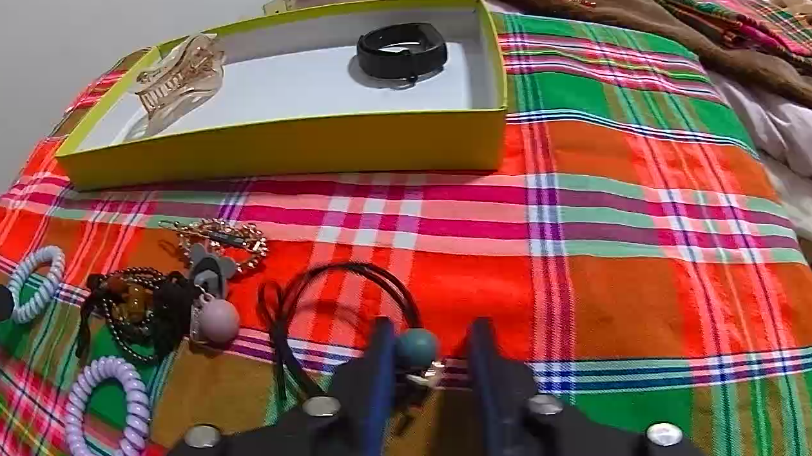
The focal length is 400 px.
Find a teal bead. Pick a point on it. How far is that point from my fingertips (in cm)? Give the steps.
Where the fingertips would meet: at (430, 339), depth ≈ 12.9 cm
Teal bead: at (415, 346), depth ≈ 10.9 cm
Ahead = object depth - fingertip depth = 10.9 - 12.9 = -2.0 cm
Right of the fingertips ≈ -0.5 cm
Down from the fingertips ≈ -0.4 cm
Straight-line distance = √(ahead² + right² + down²) = √((-2.0)² + (-0.5)² + (-0.4)²) = 2.1 cm
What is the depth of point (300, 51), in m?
0.266
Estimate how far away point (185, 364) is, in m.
0.120
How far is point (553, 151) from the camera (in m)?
0.179
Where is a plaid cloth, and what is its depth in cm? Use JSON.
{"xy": [629, 253], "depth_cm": 14.0}
